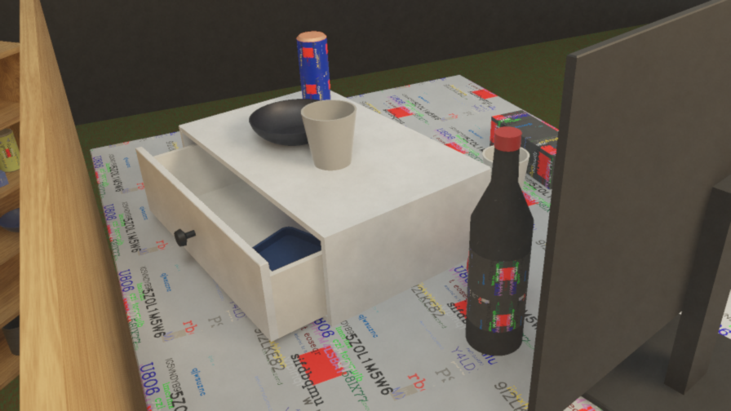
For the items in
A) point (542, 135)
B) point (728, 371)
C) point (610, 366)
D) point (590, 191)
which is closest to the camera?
point (590, 191)

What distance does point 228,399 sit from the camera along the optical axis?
2.721 ft

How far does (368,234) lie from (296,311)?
0.14 m

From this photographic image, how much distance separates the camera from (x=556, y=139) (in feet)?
4.18

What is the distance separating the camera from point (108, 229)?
119.3cm

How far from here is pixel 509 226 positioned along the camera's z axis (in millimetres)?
781

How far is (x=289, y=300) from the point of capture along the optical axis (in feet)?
2.93

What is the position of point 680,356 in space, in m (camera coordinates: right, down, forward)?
(0.363, 0.175, 0.777)

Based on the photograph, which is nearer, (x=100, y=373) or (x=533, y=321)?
(x=100, y=373)

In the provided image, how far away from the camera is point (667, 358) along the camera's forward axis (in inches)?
33.29

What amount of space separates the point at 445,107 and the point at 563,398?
3.524ft

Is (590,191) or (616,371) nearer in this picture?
(590,191)

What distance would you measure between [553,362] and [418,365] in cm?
30.4

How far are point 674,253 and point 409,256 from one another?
391 mm

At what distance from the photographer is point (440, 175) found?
1.00 meters

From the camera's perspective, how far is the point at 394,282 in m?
0.98

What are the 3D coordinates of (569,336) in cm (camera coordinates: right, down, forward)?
(17.9, 11.5, 58.8)
